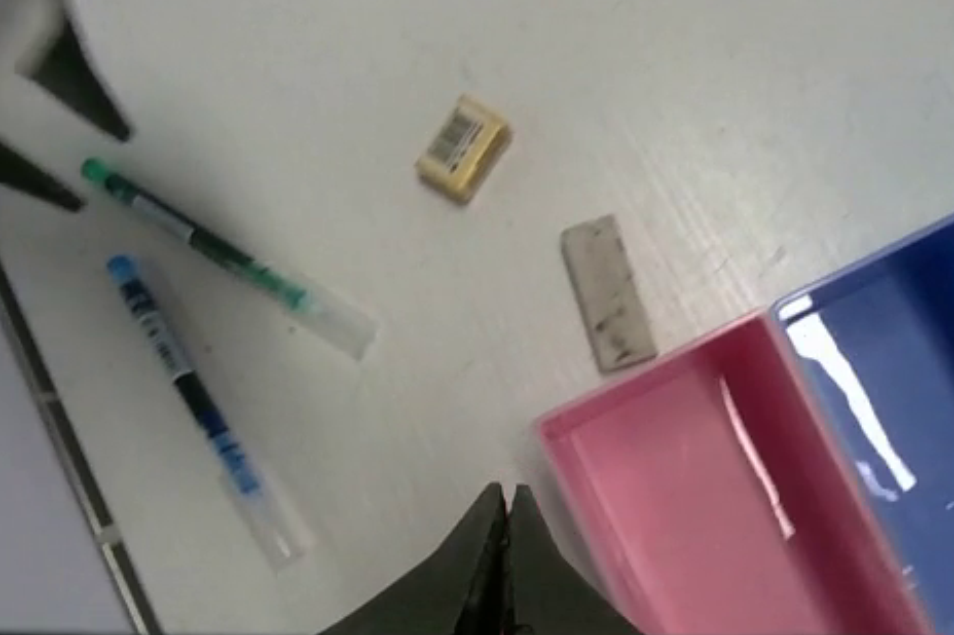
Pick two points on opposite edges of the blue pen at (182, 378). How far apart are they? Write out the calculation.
True size ≈ 14.1 cm
Opposite edges: (110, 259), (291, 558)
Size in pixels = √((291 − 110)² + (558 − 259)²) = 350 px
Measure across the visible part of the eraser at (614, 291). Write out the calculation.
True size ≈ 2.1 cm
Opposite edges: (578, 303), (635, 285)
Size in pixels = √((635 − 578)² + (303 − 285)²) = 60 px
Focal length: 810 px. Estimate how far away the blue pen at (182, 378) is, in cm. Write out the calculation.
Depth = focal length × true size / size in pixels = 810 × 14.1 / 350 = 32.6 cm
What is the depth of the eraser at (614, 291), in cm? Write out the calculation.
Depth = focal length × true size / size in pixels = 810 × 2.1 / 60 = 28.4 cm
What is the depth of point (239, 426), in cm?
31.8
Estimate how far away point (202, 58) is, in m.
0.328
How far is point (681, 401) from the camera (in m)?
0.291
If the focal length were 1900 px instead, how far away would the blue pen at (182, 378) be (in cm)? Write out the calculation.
Depth = focal length × true size / size in pixels = 1900 × 14.1 / 350 = 76.5 cm
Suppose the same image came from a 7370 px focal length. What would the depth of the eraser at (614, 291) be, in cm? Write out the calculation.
Depth = focal length × true size / size in pixels = 7370 × 2.1 / 60 = 257.9 cm
